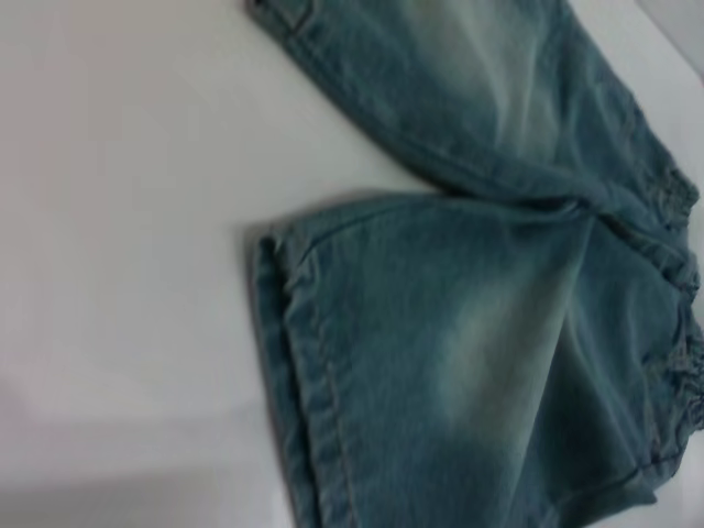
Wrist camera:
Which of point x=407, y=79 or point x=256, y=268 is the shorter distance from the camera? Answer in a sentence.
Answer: It's point x=256, y=268.
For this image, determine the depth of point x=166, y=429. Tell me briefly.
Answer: About 7.7 in.
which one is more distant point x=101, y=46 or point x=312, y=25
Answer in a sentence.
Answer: My answer is point x=312, y=25.
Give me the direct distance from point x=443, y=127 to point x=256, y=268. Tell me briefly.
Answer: About 5.3 in, straight-line.
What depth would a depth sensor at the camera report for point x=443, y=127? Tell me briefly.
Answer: About 12.3 in.
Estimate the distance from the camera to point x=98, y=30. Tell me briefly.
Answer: Somewhere near 7.9 in.
